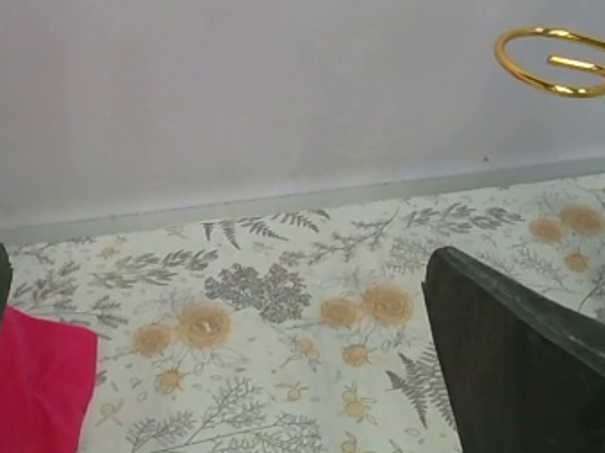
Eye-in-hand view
(1) Work out how far the spot at 566,398 is from the spot at 223,263. Measure in cm. Roughly is fine. Leave out the unit.
Solution: 50
(2) So how far away from us is the spot at 566,398 in this picture? Measure in cm. Roughly is fine. Leave out the unit.
Solution: 10
(3) Estimate how far from the lens the spot at 191,36 is. Measure in cm. Roughly is fine. Leave out the unit.
Solution: 51
